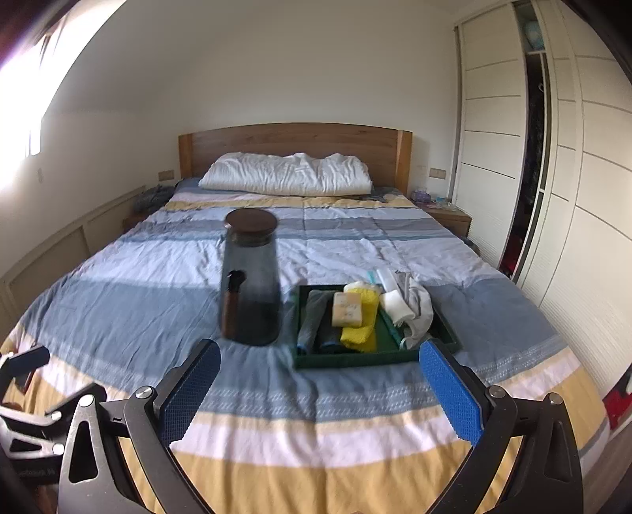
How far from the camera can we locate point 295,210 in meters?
1.29

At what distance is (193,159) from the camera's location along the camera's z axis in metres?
1.69

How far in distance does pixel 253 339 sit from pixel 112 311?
0.43 m

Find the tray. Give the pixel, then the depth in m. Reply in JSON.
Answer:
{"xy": [356, 358], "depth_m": 0.412}

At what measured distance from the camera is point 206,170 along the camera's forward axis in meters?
1.74

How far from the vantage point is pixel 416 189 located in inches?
77.86

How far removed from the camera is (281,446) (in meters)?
0.29

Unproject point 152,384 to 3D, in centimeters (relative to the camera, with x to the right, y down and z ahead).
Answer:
(-30.3, 20.1, 34.8)

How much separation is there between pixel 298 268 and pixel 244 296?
324 millimetres

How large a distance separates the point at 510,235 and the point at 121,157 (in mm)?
3136

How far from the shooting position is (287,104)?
1.58 meters

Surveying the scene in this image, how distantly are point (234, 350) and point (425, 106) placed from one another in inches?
86.16

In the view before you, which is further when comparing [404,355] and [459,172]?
[459,172]

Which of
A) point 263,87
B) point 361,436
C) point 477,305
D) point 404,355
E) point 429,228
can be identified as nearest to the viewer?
point 361,436

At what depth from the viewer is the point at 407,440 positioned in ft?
0.94

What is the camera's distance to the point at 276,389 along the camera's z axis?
380mm

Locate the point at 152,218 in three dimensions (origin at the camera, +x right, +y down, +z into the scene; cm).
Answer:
(-95.6, -31.5, 118.8)

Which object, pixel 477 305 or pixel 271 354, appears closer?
pixel 271 354
